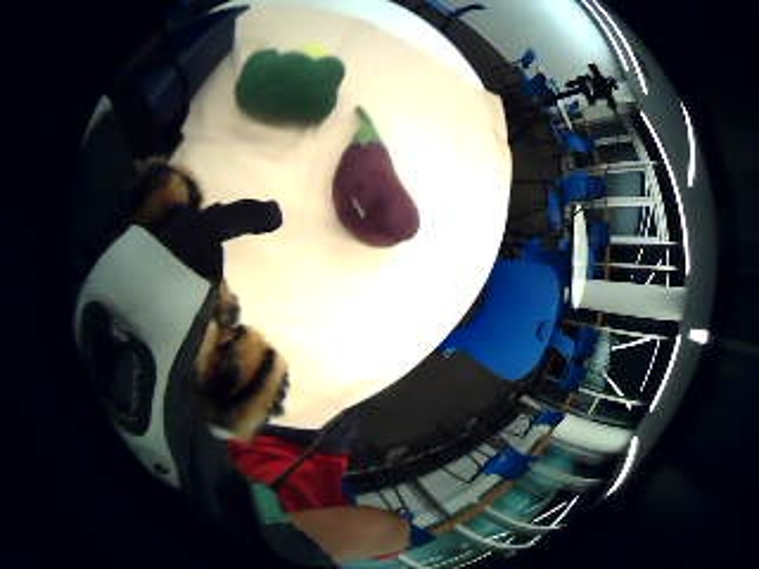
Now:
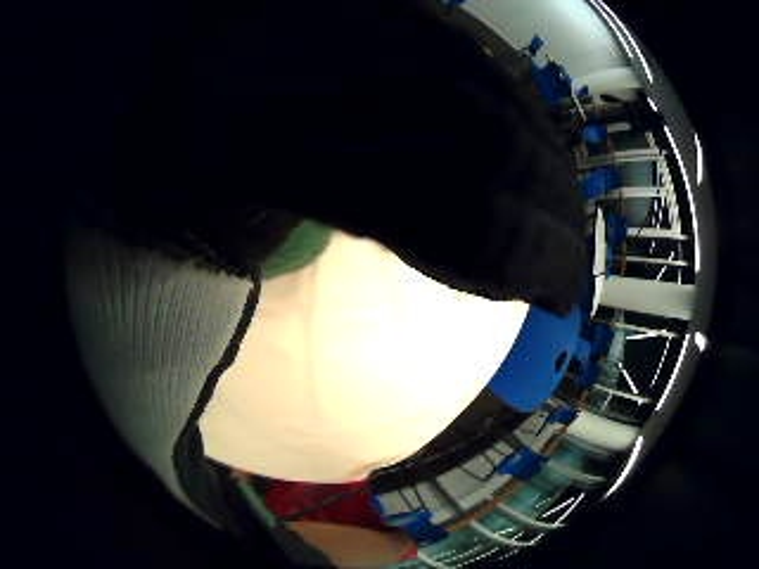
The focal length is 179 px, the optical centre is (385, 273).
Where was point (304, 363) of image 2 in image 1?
[298, 212]
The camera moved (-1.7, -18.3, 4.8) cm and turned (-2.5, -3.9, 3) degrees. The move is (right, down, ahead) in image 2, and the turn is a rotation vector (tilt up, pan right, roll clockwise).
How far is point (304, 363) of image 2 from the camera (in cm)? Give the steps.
In image 1: (298, 212)
Lens distortion: too large to triangulate
Estimated depth ~ 17.2 cm
